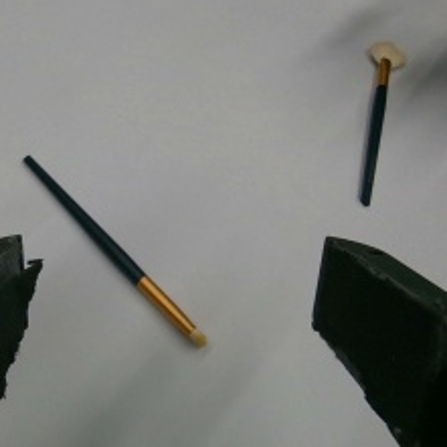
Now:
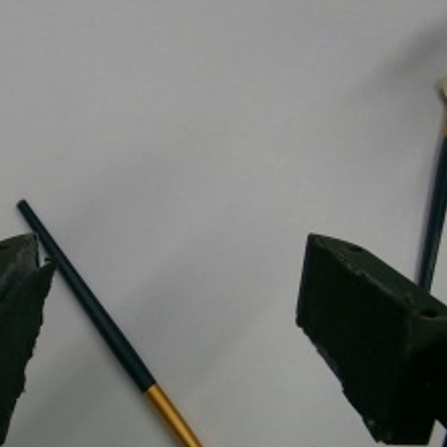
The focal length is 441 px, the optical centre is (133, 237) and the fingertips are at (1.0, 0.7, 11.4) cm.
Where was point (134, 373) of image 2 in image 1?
[127, 269]
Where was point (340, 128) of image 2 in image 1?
[287, 88]
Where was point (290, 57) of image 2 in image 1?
[243, 39]
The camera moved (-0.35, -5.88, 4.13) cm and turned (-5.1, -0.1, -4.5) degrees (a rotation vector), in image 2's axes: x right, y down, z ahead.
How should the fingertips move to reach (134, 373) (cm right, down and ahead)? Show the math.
In image 1: (127, 269)
Lens distortion: small
With the camera's turn undone = (127, 269) rotated by (5.1, 0.1, 4.5) degrees = (127, 229)
Shift in y = 229 − 373 = -144 px
Pixels from centre = 229 − 237 = -8 px
Depth = (focal length × move down − pixels from centre × move ahead) / shift = (441 × (-5.88) − (-8) × 4.13) / (-144) = (-2593.08 − (-33.04)) / (-144) = -2560.04 / (-144) = 17.8 cm
Right of the camera = (x − centre x) × depth / focal length = (134 − 133) × 17.8 / 441 = 0.0 cm
Down from the camera = (y − centre y) × depth / focal length = (373 − 237) × 17.8 / 441 = 5.5 cm
From the fingertips = (right, down, depth) − fingertips = (0.0, 5.5, 17.8) − (1.0, 0.7, 11.4) = (-1.0, 4.8, 6.4) cm
Between the fingers? no
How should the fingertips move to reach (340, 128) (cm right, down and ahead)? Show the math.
In image 1: (287, 88)
Lens distortion: small
With the camera's turn undone = (287, 88) rotated by (5.1, 0.1, 4.5) degrees = (306, 56)
Shift in y = 56 − 128 = -72 px
Pixels from centre = 56 − 237 = -181 px
Depth = (focal length × move down − pixels from centre × move ahead) / shift = (441 × (-5.88) − (-181) × 4.13) / (-72) = (-2593.08 − (-747.53)) / (-72) = -1845.55 / (-72) = 25.6 cm
Right of the camera = (x − centre x) × depth / focal length = (340 − 133) × 25.6 / 441 = 12.0 cm
Down from the camera = (y − centre y) × depth / focal length = (128 − 237) × 25.6 / 441 = -6.3 cm
From the fingertips = (right, down, depth) − fingertips = (12.0, -6.3, 25.6) − (1.0, 0.7, 11.4) = (11.0, -7.0, 14.2) cm
Between the fingers? no
